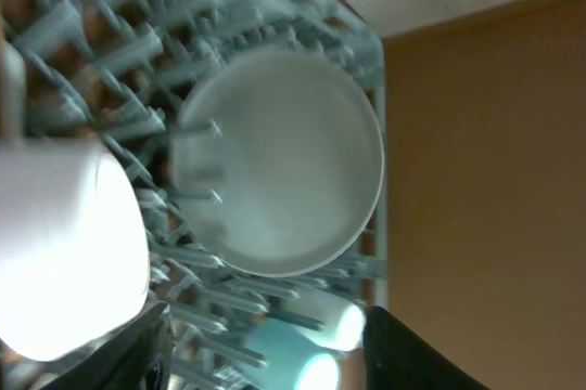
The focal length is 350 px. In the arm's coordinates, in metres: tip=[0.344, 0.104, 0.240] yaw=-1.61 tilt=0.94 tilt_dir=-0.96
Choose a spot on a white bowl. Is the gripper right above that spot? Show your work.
White bowl: at (49, 249)
Spot straight below the gripper: (83, 273)
Gap right in the image ≈ -0.016 m
Gap up in the image ≈ 0.013 m
Image right, in the arm's axes = (cos(yaw), sin(yaw)) = (cos(-1.61), sin(-1.61)) = (-0.039, -0.999)
Image up, in the arm's axes = (-sin(yaw), cos(yaw)) = (0.999, -0.039)
Move = gap right * image right + gap up * image up = -0.016 * (-0.039, -0.999) + 0.013 * (0.999, -0.039) = (0.014, 0.015) m
Target = tip + move = (0.344, 0.104) + (0.014, 0.015) = (0.358, 0.119) m
Length of the move = sqrt(0.014^2 + 0.015^2) = 0.021 m
Lined up (within 0.02 m)? 0.021 >= 0.02, so no
